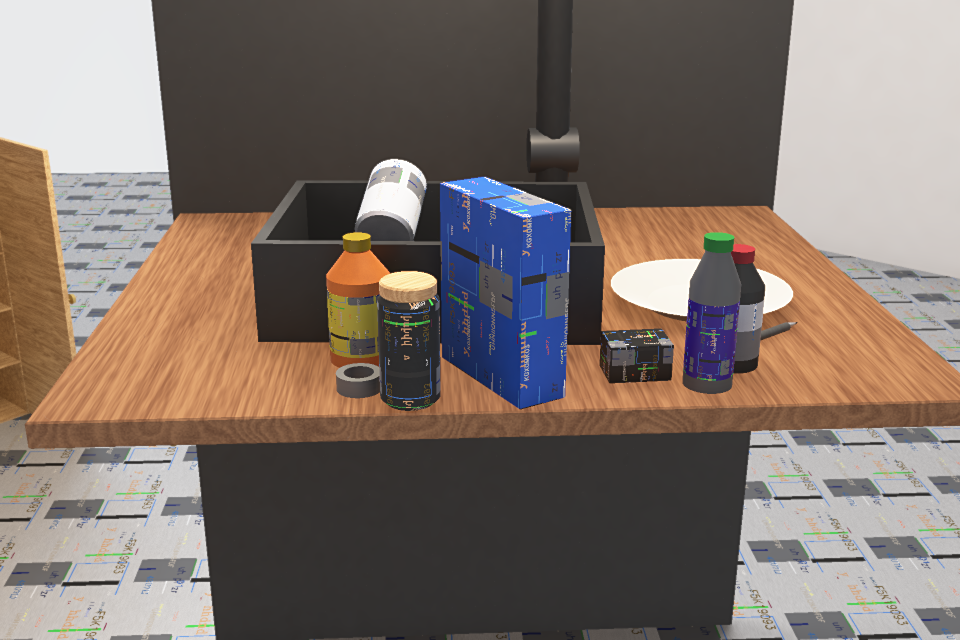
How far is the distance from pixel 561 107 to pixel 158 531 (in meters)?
1.429

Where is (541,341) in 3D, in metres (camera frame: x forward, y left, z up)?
(1.104, -0.062, -0.022)

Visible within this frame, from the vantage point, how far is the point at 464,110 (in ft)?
5.831

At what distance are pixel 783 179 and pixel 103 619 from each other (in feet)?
10.764

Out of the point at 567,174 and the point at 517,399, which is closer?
the point at 517,399

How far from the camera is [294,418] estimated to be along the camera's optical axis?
110.4 cm

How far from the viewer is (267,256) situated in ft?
4.102

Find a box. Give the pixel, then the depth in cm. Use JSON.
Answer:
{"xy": [505, 289], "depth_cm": 109.8}

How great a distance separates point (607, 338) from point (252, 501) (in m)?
1.039

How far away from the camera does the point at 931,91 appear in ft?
13.236

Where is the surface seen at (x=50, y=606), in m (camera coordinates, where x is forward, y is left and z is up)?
(2.220, 0.866, -0.578)

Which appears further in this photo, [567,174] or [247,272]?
[567,174]

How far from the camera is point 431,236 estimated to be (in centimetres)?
153.6

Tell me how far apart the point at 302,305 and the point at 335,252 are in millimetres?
76

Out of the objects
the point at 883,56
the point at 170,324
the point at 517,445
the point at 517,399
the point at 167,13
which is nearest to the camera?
the point at 517,399

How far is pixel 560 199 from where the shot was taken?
59.59 inches

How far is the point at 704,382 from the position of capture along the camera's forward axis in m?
1.152

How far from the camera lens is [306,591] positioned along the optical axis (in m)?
2.085

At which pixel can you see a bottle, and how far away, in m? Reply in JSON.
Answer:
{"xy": [354, 303], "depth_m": 1.182}
